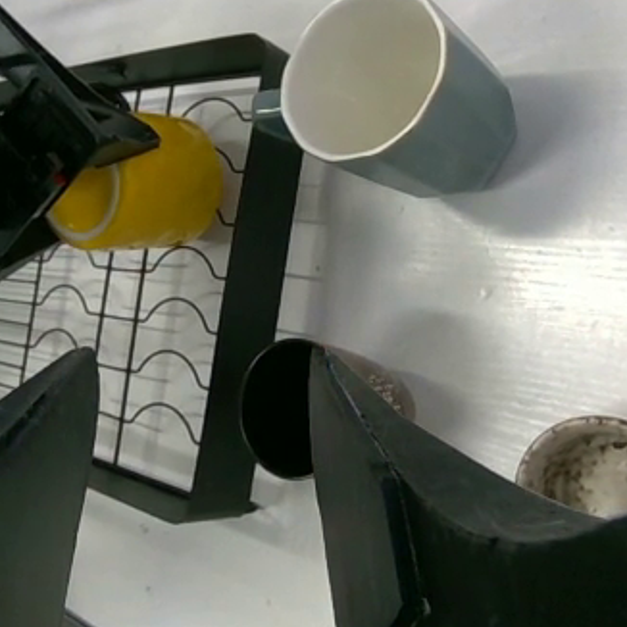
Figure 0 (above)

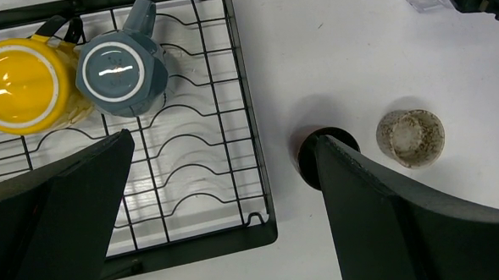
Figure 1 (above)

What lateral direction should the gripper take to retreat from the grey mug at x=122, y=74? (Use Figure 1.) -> right
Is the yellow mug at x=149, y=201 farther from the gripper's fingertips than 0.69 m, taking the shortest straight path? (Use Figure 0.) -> No.
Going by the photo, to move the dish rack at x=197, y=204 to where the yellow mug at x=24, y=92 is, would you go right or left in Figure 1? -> left
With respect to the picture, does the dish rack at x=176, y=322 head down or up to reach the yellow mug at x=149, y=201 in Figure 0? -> up
